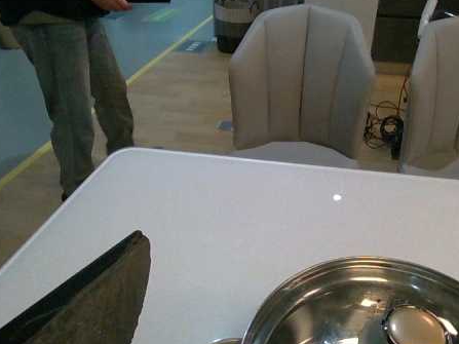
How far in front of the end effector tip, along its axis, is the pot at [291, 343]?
15.6cm
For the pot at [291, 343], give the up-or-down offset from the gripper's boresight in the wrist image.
24.9cm down
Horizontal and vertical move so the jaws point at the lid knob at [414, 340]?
7.9cm right, 16.3cm down
